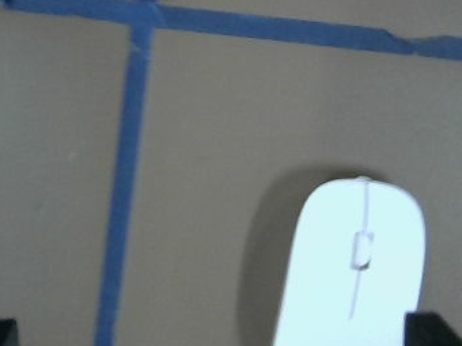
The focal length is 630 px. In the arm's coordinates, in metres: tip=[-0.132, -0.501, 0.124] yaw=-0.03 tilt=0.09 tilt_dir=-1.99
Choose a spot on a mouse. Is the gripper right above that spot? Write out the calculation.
Mouse: at (358, 250)
Where the gripper would land: (196, 175)
Gap right in the picture ≈ 0.072 m
Gap up in the picture ≈ -0.035 m
Picture right, in the arm's axes = (cos(yaw), sin(yaw)) = (cos(-0.03), sin(-0.03)) = (1.000, -0.030)
Picture up, in the arm's axes = (-sin(yaw), cos(yaw)) = (0.030, 1.000)
Move = gap right × picture right + gap up × picture up = 0.072 × (1.000, -0.030) + (-0.035) × (0.030, 1.000) = (0.071, -0.037) m
New position = tip + move = (-0.132, -0.501) + (0.071, -0.037) = (-0.061, -0.538) m
Length of the move = √(0.071² + (-0.037)²) = 0.080 m
Lined up (within 0.02 m)? 0.080 ≥ 0.02, so no
